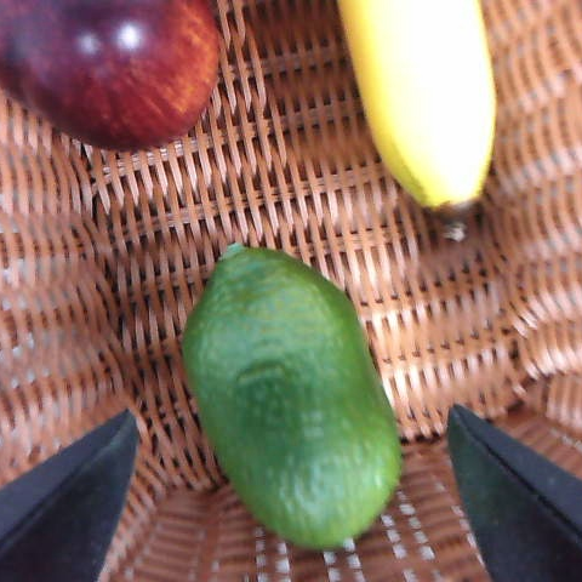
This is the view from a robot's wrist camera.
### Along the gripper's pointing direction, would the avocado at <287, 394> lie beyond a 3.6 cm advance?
no

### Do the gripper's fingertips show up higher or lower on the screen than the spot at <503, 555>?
higher

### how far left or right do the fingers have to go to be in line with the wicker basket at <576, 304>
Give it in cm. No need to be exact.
right by 8 cm

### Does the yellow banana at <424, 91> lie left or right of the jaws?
right

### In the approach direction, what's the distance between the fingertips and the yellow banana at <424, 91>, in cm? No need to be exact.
6 cm

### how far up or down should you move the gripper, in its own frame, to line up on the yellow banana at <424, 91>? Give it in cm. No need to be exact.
up by 7 cm

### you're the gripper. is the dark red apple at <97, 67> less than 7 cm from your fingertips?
no

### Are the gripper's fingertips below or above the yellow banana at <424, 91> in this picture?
below

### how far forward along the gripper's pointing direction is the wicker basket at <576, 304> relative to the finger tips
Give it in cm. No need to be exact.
5 cm

